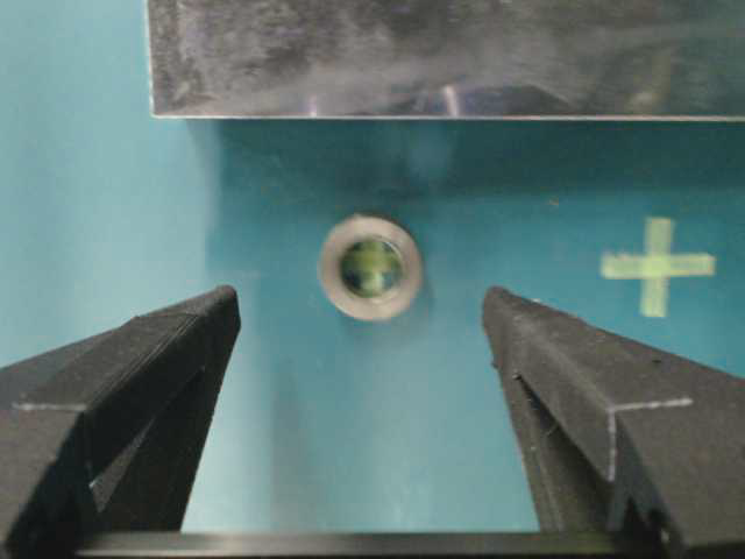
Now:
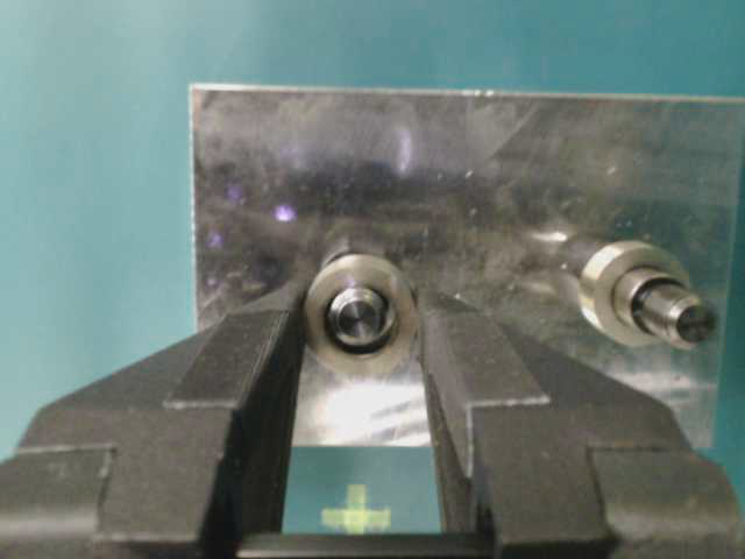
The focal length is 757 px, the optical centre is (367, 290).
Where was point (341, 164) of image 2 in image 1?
out of view
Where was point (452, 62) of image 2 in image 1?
out of view
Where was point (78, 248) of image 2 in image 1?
out of view
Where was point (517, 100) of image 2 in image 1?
out of view
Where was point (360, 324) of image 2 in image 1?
moved
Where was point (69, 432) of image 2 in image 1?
on the gripper
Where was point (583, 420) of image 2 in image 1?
on the gripper
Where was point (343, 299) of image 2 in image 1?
moved
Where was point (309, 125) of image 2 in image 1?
out of view
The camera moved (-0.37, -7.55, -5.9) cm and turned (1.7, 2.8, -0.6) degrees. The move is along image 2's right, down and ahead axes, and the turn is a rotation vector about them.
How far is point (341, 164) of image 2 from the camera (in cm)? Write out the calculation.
Match in image 1: out of view, so can't triangulate
Estimated depth: about 19.9 cm
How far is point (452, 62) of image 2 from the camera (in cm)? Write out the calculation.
Match in image 1: out of view, so can't triangulate
Estimated depth: about 21.9 cm
